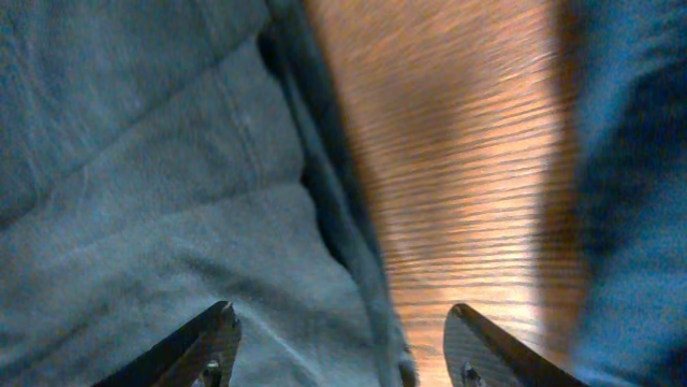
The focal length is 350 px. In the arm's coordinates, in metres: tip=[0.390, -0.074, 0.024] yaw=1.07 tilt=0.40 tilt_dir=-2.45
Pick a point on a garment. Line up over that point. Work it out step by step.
Garment: pixel (177, 203)
Spot straight below the gripper: (375, 264)
Error right in the image ≈ -0.093 m
Error up in the image ≈ 0.011 m
Image right, in the arm's axes = (cos(yaw), sin(yaw)) = (cos(1.07), sin(1.07)) = (0.480, 0.877)
Image up, in the arm's axes = (-sin(yaw), cos(yaw)) = (-0.877, 0.480)
Move = error right × image right + error up × image up = -0.093 × (0.480, 0.877) + 0.011 × (-0.877, 0.480) = (-0.054, -0.076) m
Goal = tip + move = (0.390, -0.074) + (-0.054, -0.076) = (0.336, -0.150) m
Distance to move = √((-0.054)² + (-0.076)²) = 0.093 m
Lined up to begin with (within 0.02 m)? 0.093 ≥ 0.02, so no
